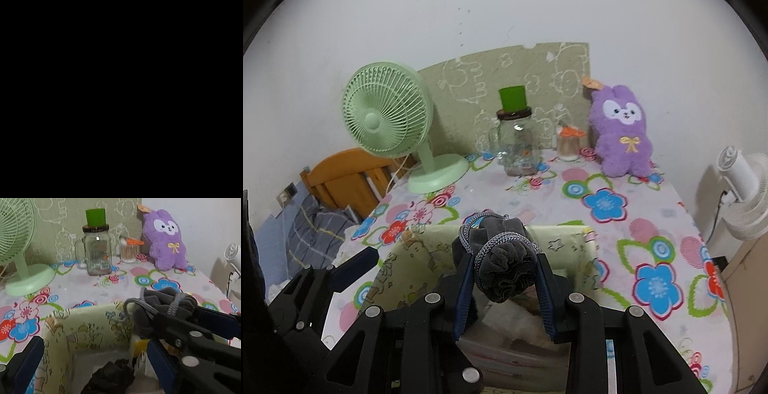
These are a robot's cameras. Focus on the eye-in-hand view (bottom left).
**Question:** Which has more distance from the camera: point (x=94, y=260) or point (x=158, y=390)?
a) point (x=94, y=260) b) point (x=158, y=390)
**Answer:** a) point (x=94, y=260)

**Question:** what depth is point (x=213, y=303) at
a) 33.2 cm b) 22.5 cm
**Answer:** a) 33.2 cm

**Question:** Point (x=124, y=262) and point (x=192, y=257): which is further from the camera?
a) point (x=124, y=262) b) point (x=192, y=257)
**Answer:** b) point (x=192, y=257)

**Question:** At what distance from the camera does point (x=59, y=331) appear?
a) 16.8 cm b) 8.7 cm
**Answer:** a) 16.8 cm

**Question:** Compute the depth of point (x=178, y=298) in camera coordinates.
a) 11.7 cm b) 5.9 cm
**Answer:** a) 11.7 cm

